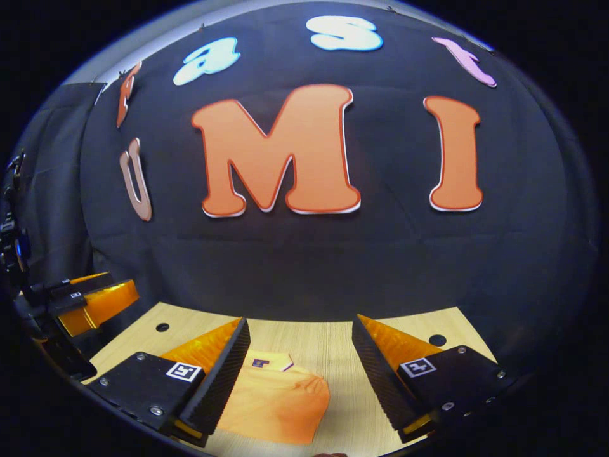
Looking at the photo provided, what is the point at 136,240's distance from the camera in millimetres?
523

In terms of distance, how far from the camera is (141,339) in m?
0.39

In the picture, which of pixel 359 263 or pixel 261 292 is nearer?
pixel 359 263

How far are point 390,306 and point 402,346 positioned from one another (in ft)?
1.55

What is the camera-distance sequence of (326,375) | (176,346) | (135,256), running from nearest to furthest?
(326,375)
(176,346)
(135,256)

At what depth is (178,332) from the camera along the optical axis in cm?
47.4

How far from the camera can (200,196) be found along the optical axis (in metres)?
0.43

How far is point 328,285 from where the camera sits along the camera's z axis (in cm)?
48.6

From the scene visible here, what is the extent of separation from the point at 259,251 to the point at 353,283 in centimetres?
24.4

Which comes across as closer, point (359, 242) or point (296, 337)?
point (359, 242)

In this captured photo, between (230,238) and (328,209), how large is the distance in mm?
247

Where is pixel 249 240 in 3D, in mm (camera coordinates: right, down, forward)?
(-128, 33, 464)

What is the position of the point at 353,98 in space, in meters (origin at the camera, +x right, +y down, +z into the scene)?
(0.099, -0.290, 0.316)

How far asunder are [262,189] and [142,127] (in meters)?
0.46

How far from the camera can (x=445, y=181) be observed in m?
0.34

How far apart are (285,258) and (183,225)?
0.29m

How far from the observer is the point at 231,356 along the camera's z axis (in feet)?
0.30

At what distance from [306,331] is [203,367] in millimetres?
521

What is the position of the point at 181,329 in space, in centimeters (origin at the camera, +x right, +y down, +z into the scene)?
(-39.4, 37.1, 49.2)

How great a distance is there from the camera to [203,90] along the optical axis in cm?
33.5

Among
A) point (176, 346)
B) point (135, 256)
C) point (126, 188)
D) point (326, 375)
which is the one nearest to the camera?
point (326, 375)

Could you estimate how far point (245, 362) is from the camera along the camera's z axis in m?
0.39
